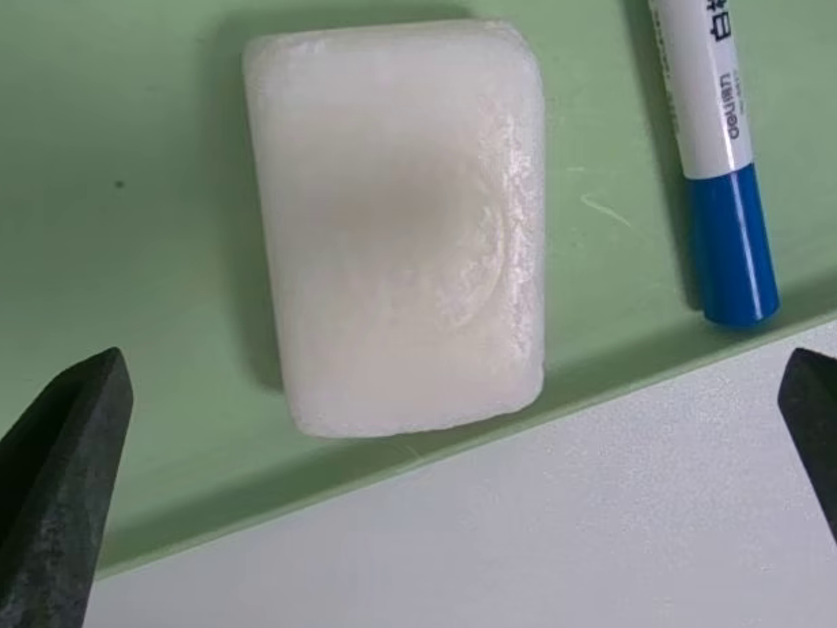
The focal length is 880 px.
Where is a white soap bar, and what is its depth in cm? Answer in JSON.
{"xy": [394, 110], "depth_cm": 17.3}
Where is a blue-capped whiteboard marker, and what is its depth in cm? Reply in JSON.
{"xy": [726, 233], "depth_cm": 20.4}
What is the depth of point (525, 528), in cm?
24.8
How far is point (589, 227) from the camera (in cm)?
21.4
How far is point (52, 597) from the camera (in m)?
0.09
